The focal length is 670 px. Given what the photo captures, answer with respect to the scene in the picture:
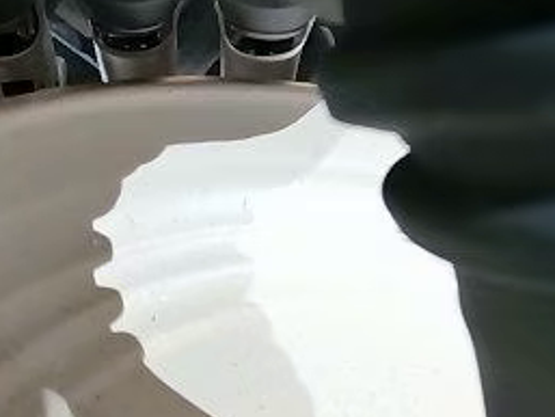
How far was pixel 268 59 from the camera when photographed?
12.8 cm

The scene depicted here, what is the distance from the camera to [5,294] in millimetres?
103

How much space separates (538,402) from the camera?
0.063 meters

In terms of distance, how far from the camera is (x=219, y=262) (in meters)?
0.110

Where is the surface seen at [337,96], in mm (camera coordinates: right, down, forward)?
(5, -10, 64)

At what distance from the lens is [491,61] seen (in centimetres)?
5.2

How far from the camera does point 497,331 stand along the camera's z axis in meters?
0.063

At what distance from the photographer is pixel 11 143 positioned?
0.094m

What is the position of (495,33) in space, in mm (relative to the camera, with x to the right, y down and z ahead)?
(14, -11, 51)

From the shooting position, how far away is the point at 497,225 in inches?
2.17

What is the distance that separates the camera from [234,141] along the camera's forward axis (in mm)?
108

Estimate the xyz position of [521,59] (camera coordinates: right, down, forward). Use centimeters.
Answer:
(1.6, -0.9, 5.0)
